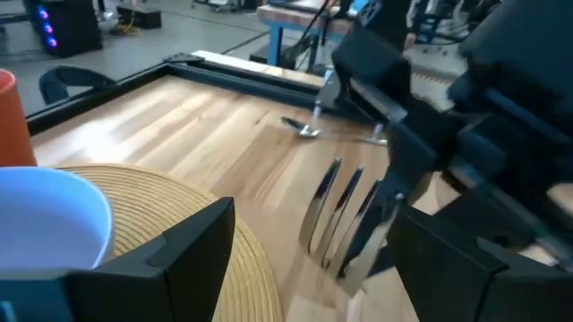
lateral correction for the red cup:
left
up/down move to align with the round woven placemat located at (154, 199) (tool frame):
8 centimetres down
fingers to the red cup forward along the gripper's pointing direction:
15 centimetres
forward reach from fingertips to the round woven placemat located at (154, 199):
17 centimetres
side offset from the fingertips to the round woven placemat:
15 centimetres left
